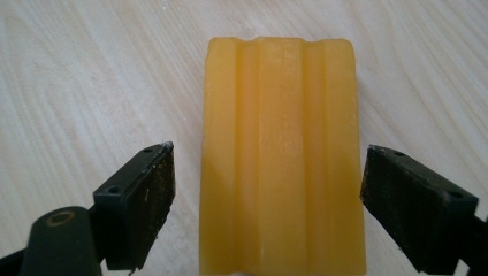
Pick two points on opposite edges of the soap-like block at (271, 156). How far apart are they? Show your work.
True size ≈ 7.4 cm
Edges: (201, 156), (359, 156)
Size in the image = 359 − 201 = 158 px
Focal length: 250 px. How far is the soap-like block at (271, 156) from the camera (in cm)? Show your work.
Depth = focal length × true size / size in the image = 250 × 7.4 / 158 = 11.7 cm
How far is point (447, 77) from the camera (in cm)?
15.2
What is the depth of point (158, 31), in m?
0.15
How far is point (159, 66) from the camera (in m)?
0.15
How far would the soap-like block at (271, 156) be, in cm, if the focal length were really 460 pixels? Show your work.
Depth = focal length × true size / size in the image = 460 × 7.4 / 158 = 21.5 cm
